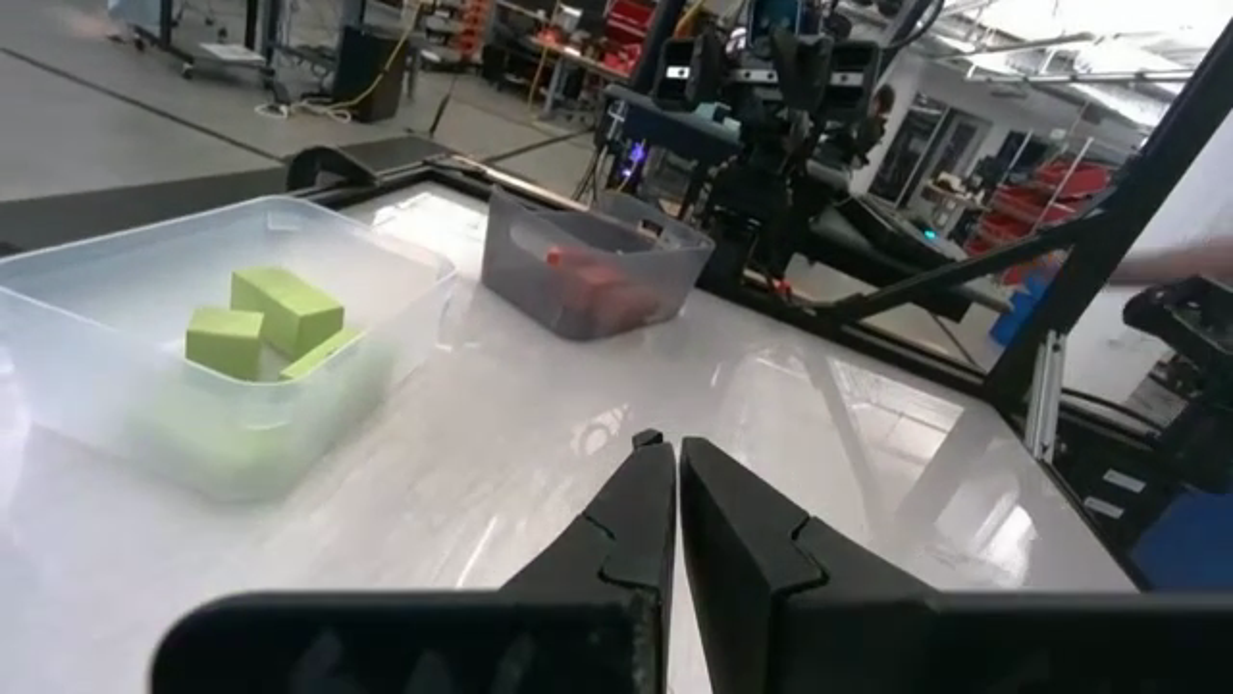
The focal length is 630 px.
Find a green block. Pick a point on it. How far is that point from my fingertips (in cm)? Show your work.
Where the fingertips would meet: pixel (679, 461), depth ≈ 11.0 cm
Green block: pixel (272, 292), depth ≈ 32.4 cm
Ahead = object depth − fingertip depth = 32.4 − 11.0 = 21.4 cm
Right of the fingertips ≈ -19.3 cm
Down from the fingertips ≈ -5.1 cm
Straight-line distance = √(ahead² + right² + down²) = √(21.4² + (-19.3)² + (-5.1)²) = 29.3 cm
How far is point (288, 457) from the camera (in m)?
0.246
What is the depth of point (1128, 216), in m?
0.601
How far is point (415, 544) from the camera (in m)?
0.243
